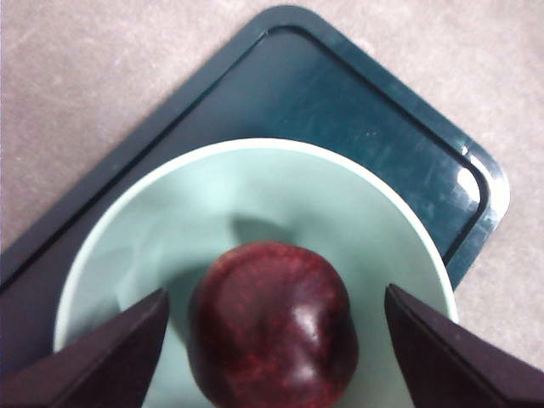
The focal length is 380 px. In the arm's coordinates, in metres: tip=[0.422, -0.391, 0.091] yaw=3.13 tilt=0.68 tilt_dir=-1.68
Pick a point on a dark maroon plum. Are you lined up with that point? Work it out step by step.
Dark maroon plum: pixel (272, 323)
Spot straight below the gripper: (281, 297)
Gap right in the image ≈ -0.003 m
Gap up in the image ≈ -0.008 m
Image right, in the arm's axes = (cos(yaw), sin(yaw)) = (cos(3.13), sin(3.13)) = (-1.000, 0.012)
Image up, in the arm's axes = (-sin(yaw), cos(yaw)) = (-0.012, -1.000)
Move = gap right · image right + gap up · image up = -0.003 · (-1.000, 0.012) + (-0.008) · (-0.012, -1.000) = (0.003, 0.008) m
Goal = tip + move = (0.422, -0.391) + (0.003, 0.008) = (0.425, -0.383) m
Distance to move = √(0.003² + 0.008²) = 0.009 m
Lined up (within 0.02 m)? 0.009 < 0.02, so yes
